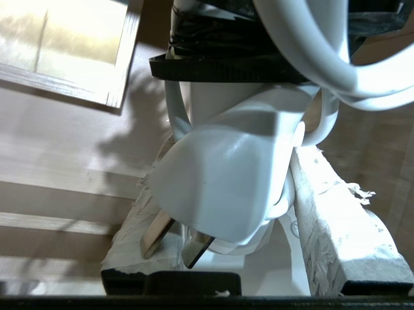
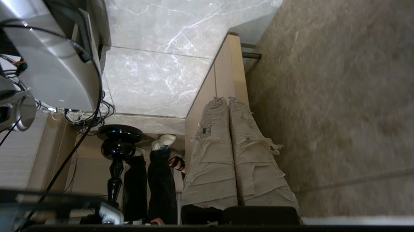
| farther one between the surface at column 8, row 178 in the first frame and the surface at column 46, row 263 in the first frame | the surface at column 8, row 178 in the first frame |
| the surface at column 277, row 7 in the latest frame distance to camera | 627 millimeters |
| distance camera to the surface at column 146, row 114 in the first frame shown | 512 millimeters |
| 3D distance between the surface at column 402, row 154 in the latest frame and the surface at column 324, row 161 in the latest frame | 155 millimeters |
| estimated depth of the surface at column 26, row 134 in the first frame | 456 millimeters |
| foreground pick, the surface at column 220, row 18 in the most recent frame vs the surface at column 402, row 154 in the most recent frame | the surface at column 402, row 154 in the most recent frame |
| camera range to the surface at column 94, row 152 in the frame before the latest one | 493 millimeters |
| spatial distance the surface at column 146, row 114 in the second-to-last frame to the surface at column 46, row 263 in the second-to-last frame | 283 millimeters |
